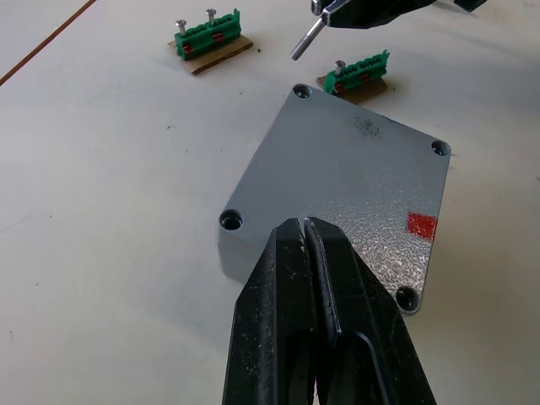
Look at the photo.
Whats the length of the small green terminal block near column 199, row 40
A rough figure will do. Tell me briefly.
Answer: 46 millimeters or so.
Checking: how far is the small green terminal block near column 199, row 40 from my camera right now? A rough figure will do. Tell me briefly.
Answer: Approximately 208 millimeters.
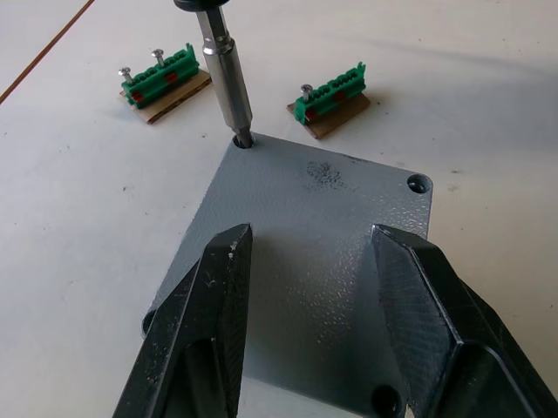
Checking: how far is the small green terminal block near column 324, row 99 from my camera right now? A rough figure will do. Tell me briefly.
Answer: Approximately 189 millimeters.
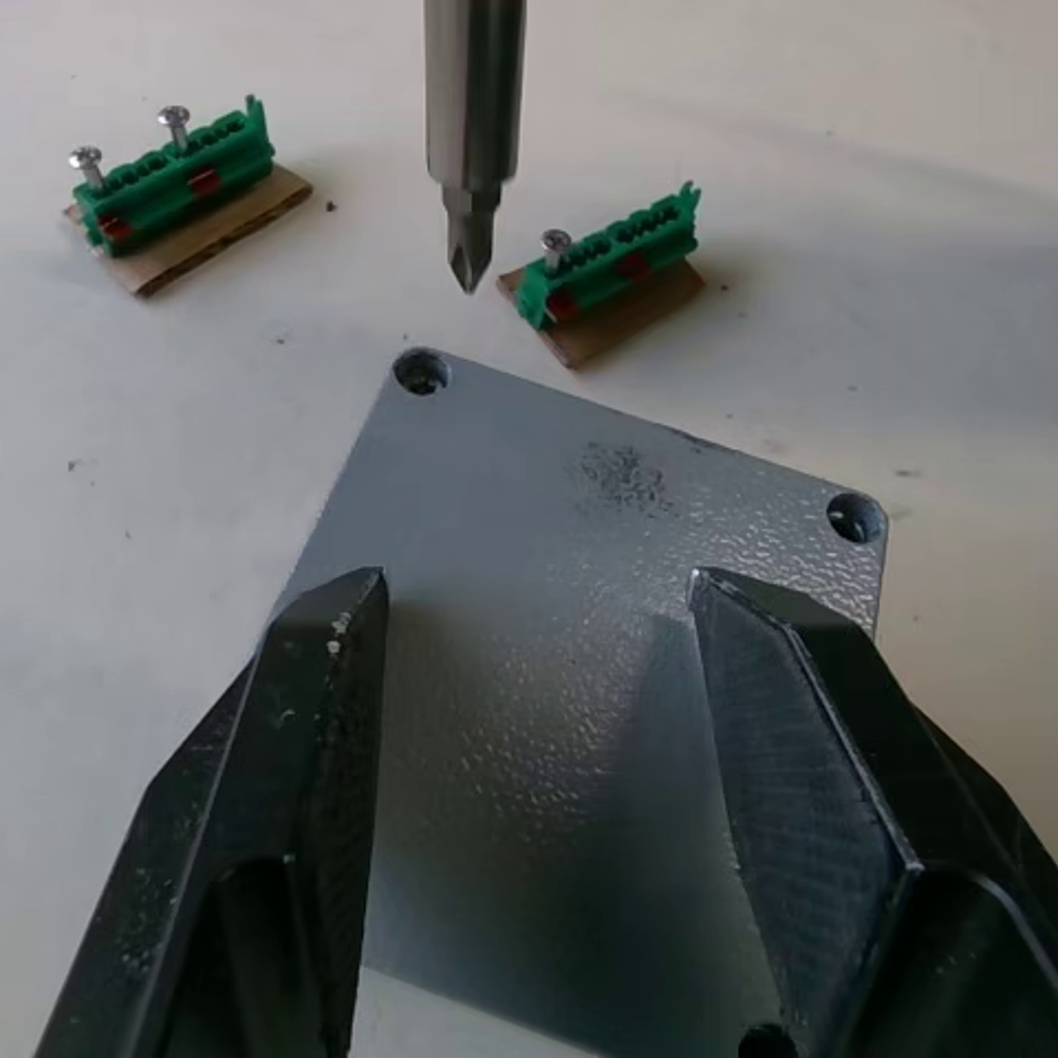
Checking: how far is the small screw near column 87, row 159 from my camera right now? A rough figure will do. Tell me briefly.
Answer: Approximately 176 millimeters.
